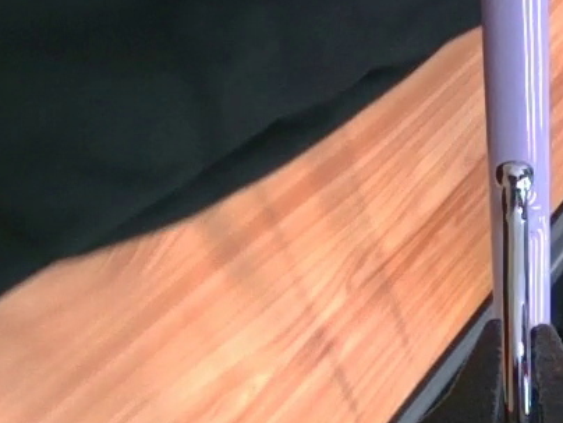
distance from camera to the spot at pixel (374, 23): 34.4 centimeters.
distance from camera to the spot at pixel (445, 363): 45.2 centimeters.
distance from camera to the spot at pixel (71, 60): 26.2 centimeters.
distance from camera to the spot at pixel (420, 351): 43.4 centimeters.
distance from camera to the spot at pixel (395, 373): 42.3 centimeters.
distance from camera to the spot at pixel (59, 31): 26.1 centimeters.
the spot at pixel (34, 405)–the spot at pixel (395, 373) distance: 17.8 centimeters.
